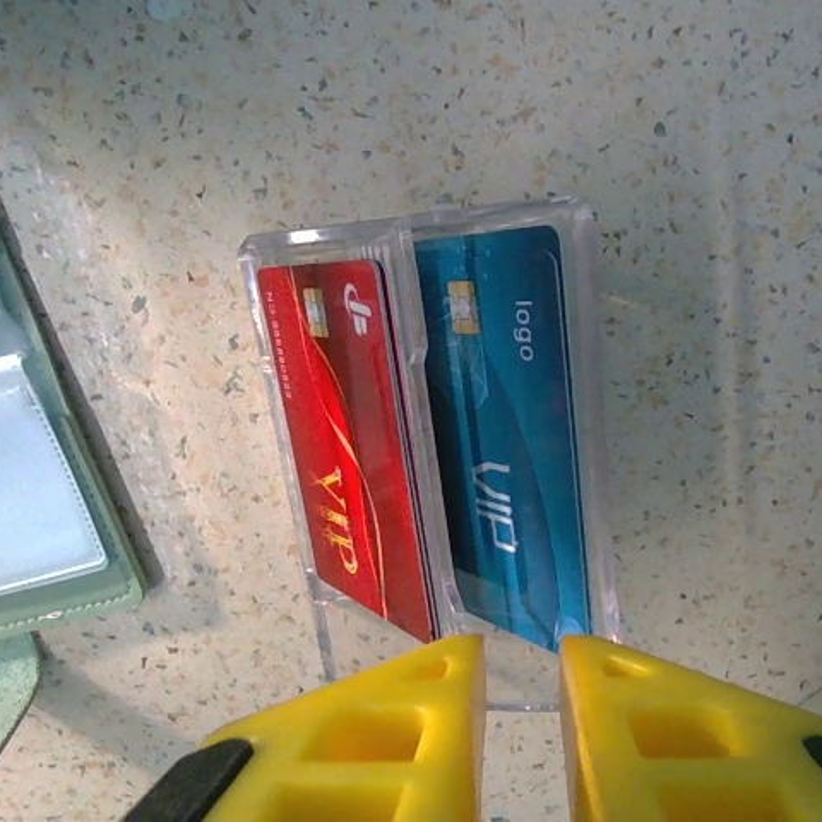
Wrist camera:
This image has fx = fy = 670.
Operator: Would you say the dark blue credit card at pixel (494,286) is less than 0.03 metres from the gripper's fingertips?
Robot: no
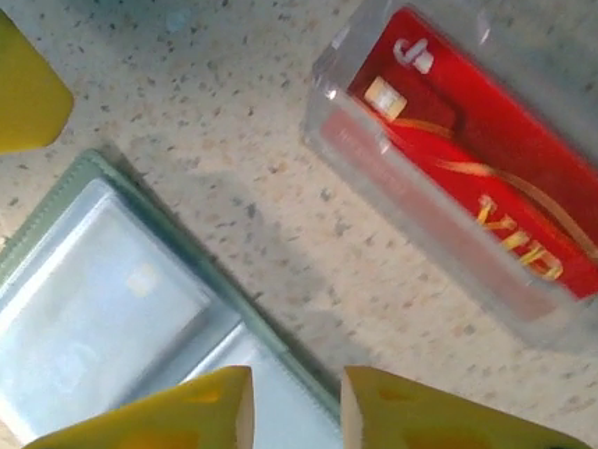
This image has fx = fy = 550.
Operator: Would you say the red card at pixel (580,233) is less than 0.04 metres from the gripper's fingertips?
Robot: no
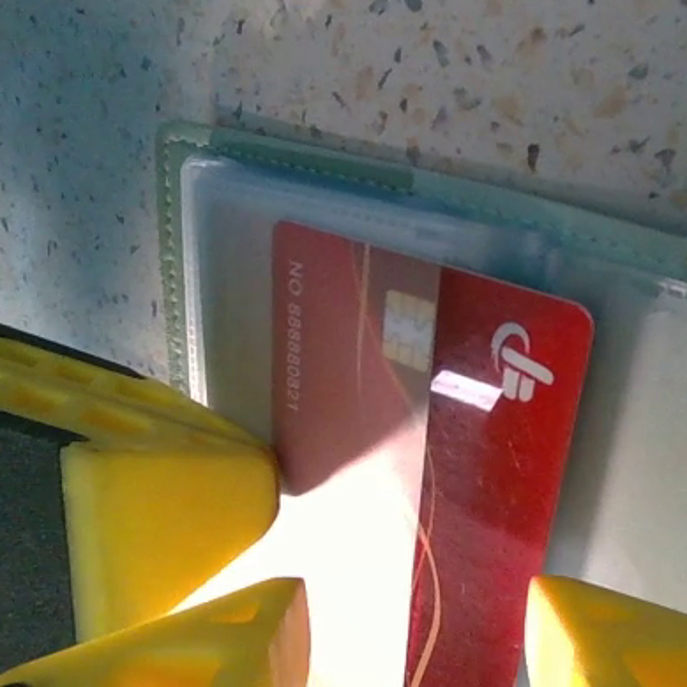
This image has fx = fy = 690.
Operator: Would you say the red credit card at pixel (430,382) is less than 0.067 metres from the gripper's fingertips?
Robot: yes
